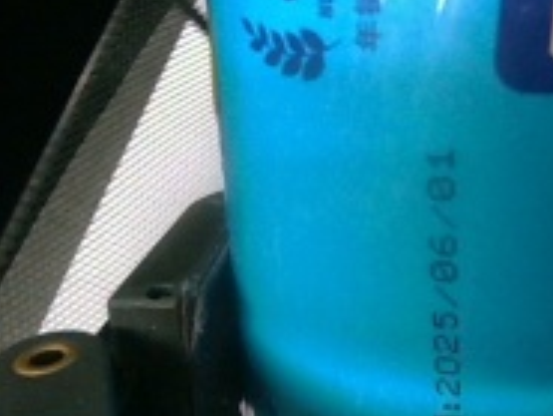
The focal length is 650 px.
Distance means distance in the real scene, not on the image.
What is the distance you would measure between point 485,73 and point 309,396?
40mm

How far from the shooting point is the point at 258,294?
0.237 feet

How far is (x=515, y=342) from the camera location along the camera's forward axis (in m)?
0.059

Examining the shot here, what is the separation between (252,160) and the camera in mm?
65

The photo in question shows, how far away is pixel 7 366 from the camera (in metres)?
0.072

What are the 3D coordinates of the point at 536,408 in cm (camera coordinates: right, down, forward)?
(2.6, 2.0, 6.2)

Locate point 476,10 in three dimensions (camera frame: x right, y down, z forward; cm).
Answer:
(1.6, -1.5, 4.9)

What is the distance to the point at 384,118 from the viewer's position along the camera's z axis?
2.15 inches

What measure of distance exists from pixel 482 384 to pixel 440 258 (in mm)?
15

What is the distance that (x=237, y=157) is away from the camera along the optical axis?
0.068m

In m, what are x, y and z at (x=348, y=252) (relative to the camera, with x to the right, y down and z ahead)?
(0.007, 0.004, 0.061)

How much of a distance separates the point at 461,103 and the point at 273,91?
0.017 m

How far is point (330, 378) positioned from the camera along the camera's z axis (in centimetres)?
6.8

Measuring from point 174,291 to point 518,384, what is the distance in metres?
0.038

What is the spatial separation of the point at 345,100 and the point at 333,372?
0.029m

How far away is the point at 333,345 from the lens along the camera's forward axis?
0.066 m

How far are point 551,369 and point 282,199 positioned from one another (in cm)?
3.1

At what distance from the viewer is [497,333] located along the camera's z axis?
0.194 feet
